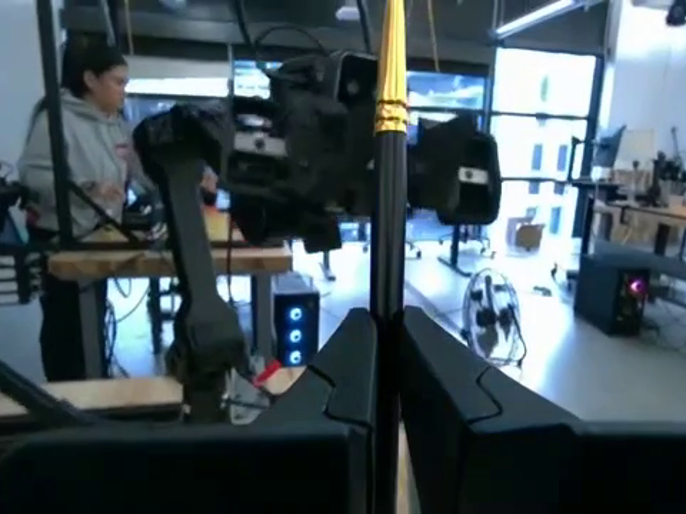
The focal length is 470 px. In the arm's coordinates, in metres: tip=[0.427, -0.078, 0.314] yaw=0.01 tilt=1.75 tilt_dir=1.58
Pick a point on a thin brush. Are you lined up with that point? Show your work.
Thin brush: pixel (392, 130)
Going straight down, the gripper lands at: (394, 332)
Offset right in the picture ≈ -0.001 m
Offset up in the picture ≈ 0.004 m
Picture right, in the arm's axes = (cos(yaw), sin(yaw)) = (cos(0.01), sin(0.01)) = (1.000, 0.010)
Picture up, in the arm's axes = (-sin(yaw), cos(yaw)) = (-0.010, 1.000)
Move = offset right * picture right + offset up * picture up = -0.001 * (1.000, 0.010) + 0.004 * (-0.010, 1.000) = (-0.001, 0.004) m
Goal = tip + move = (0.427, -0.078) + (-0.001, 0.004) = (0.426, -0.074) m
Length of the move = sqrt((-0.001)^2 + 0.004^2) = 0.004 m
Lined up (within 0.02 m)? 0.004 < 0.02, so yes
